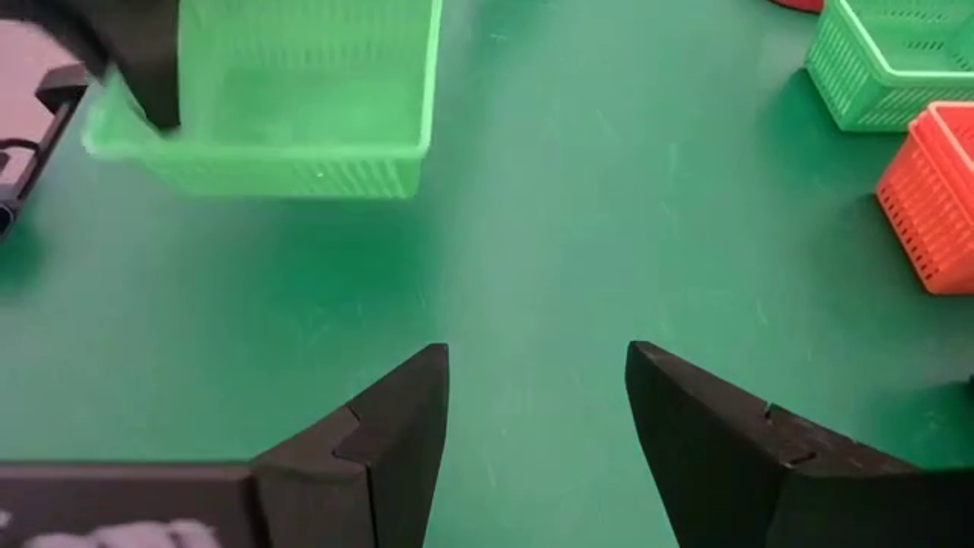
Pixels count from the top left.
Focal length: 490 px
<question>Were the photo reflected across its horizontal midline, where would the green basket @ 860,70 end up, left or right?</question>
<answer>Right.</answer>
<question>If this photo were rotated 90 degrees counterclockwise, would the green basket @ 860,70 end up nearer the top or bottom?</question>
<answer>Top.</answer>
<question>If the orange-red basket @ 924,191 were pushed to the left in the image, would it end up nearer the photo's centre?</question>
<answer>Yes.</answer>
